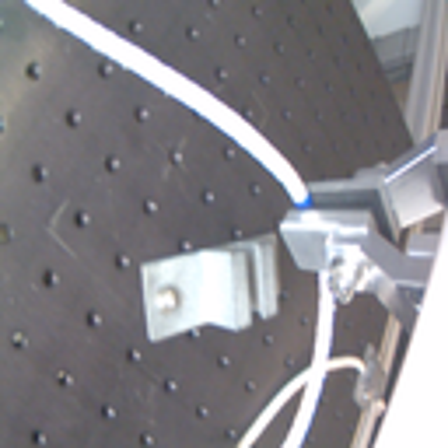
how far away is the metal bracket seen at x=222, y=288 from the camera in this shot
18.2 cm
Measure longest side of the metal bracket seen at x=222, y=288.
6.7 cm
